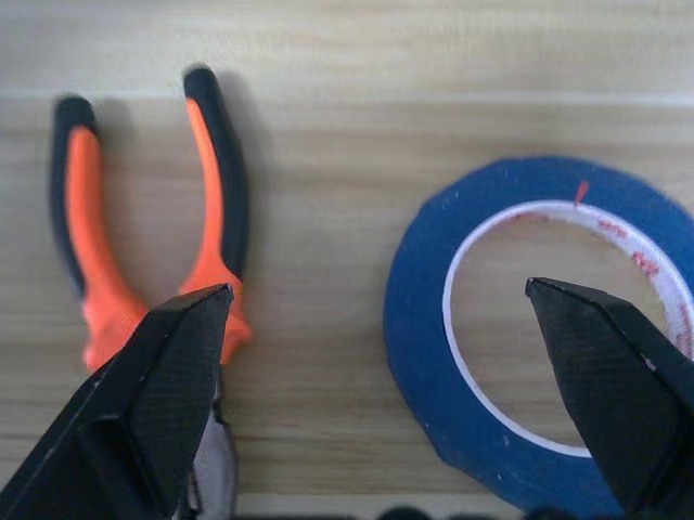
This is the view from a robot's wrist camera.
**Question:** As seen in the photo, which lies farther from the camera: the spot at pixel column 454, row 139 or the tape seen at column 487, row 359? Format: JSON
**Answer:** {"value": "spot at pixel column 454, row 139"}

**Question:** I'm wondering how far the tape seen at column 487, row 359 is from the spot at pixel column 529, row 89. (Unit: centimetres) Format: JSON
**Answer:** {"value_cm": 11.5}

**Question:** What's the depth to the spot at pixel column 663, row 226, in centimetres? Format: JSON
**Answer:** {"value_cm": 15.1}

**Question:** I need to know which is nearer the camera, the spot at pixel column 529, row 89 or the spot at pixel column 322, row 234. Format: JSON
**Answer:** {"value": "spot at pixel column 322, row 234"}

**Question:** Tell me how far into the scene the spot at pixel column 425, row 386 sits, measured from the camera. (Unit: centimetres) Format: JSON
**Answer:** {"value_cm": 13.0}

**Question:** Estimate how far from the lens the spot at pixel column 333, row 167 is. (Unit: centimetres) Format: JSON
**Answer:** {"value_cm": 16.0}

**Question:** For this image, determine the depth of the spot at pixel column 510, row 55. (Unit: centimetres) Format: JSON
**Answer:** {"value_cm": 18.2}

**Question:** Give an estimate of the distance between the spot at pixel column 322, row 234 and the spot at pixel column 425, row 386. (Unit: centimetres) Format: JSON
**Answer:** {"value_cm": 6.1}

